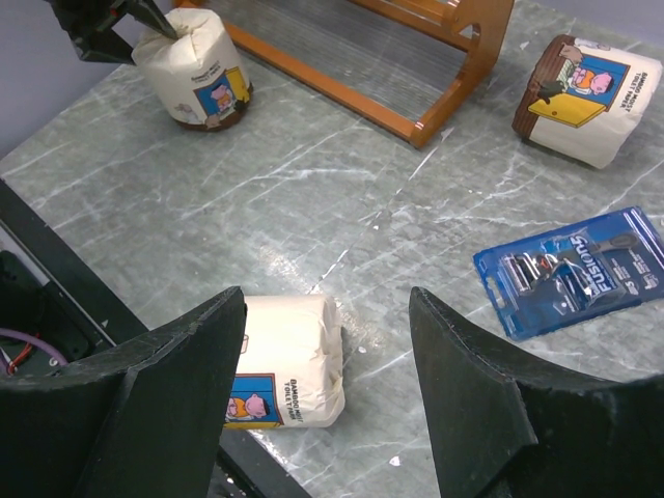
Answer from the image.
> Look at the blue packet: is the white roll seen at [194, 72] to its left or its right in the photo?
left
> Is the end cream-and-brown-wrapped roll seen at [591, 88] sitting left or right of the white roll seen at [194, 72] in the photo?
right
> Considering the gripper fingers open to 24 centimetres, is the end cream-and-brown-wrapped roll seen at [591, 88] too wide to fit between them? (yes/no)
no
> Assuming the white roll seen at [194, 72] stays put, should the blue packet be carried down or up in the picture to reach it?
up
> Where is the end cream-and-brown-wrapped roll seen at [591, 88] vertically in the frame compared to the blue packet, up or down?
up
